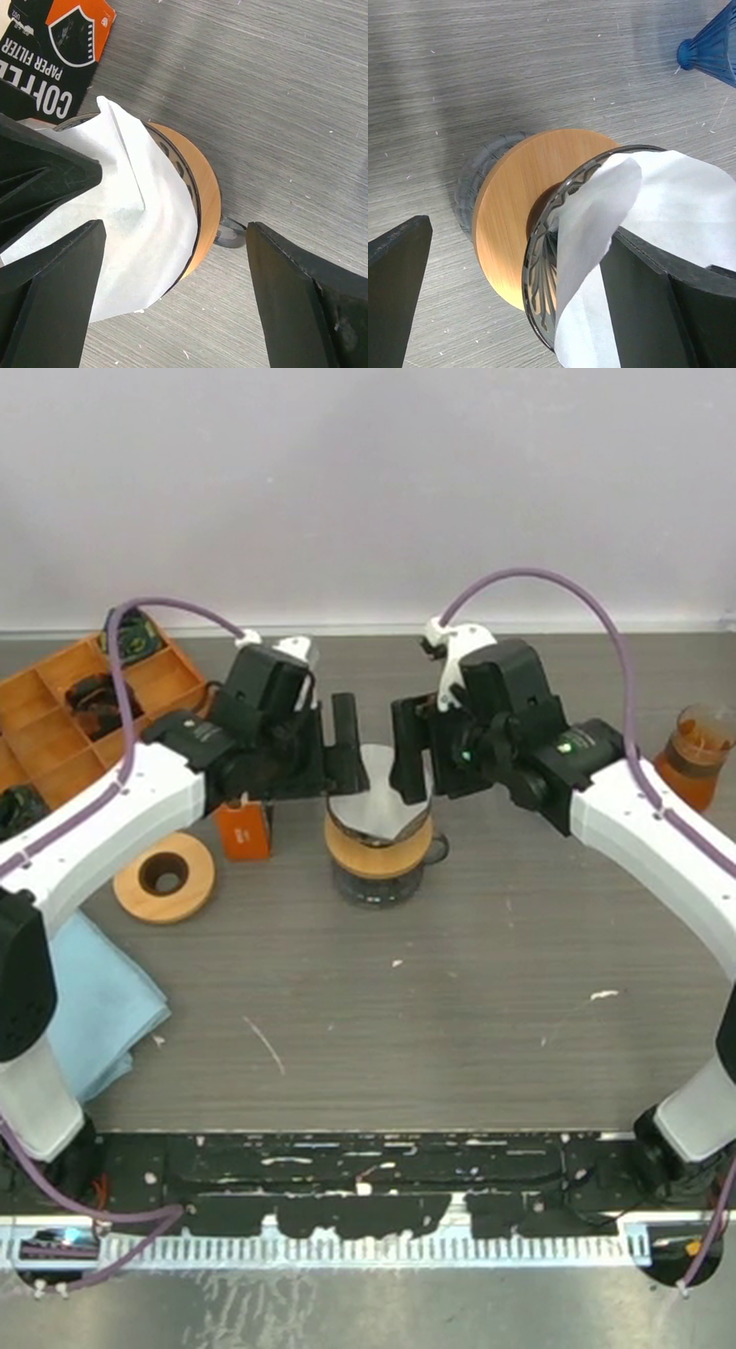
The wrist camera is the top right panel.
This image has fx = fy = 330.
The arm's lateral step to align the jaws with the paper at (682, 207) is 7.7 centimeters right.
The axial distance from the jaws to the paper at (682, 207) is 0.5 centimeters.
